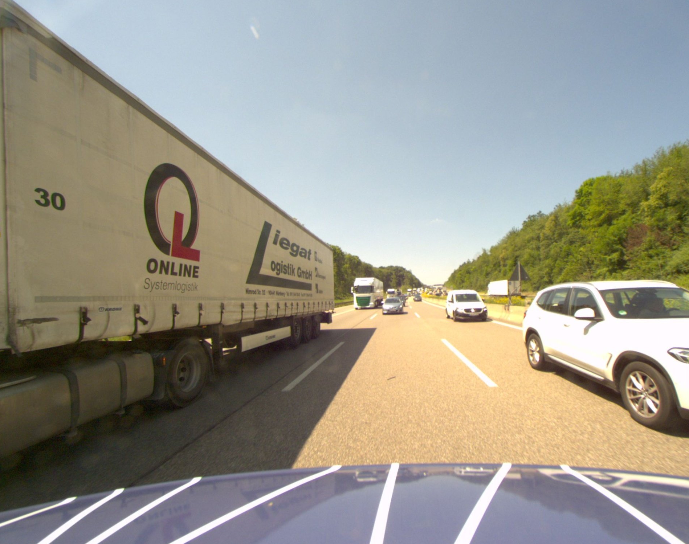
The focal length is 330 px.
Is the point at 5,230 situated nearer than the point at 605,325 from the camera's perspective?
Yes

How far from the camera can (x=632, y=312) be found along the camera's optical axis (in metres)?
5.15

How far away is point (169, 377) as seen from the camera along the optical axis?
4.82 m

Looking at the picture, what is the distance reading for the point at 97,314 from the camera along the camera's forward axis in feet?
12.6

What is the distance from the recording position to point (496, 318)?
18.5 metres

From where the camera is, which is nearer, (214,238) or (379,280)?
(214,238)

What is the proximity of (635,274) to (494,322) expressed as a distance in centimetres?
3934

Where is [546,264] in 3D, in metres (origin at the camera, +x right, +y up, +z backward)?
(45.72, 1.82, -69.04)

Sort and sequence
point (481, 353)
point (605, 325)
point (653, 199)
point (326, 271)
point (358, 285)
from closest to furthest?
point (605, 325), point (481, 353), point (326, 271), point (358, 285), point (653, 199)

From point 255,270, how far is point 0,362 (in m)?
4.64

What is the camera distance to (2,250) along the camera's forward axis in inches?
125

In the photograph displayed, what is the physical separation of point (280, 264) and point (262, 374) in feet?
9.61

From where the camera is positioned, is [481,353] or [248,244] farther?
[481,353]

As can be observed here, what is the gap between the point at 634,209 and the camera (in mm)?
51546

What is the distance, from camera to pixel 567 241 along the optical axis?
6437 cm

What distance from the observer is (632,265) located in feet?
134

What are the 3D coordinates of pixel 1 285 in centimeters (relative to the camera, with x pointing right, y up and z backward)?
(-270, -13, -312)

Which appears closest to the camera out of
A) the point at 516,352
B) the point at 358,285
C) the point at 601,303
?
the point at 601,303

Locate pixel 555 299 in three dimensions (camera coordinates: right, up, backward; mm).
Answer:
(3836, -496, -5482)

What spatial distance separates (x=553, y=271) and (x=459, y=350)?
7404cm

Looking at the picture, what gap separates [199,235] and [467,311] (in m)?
15.7

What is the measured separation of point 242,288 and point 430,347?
593 centimetres

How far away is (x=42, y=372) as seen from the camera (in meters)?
4.61
